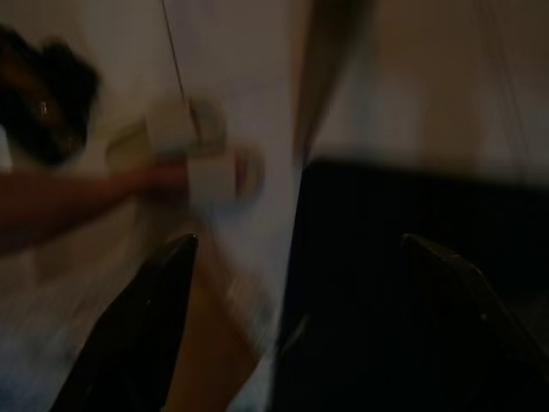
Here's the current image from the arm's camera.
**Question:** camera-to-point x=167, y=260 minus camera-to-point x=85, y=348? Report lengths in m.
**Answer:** Roughly 0.021 m.

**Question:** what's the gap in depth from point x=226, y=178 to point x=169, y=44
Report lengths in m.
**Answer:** Roughly 0.124 m.

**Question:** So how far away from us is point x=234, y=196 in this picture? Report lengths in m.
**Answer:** Roughly 0.672 m.

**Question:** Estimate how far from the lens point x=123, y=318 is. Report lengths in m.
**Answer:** Roughly 0.073 m.

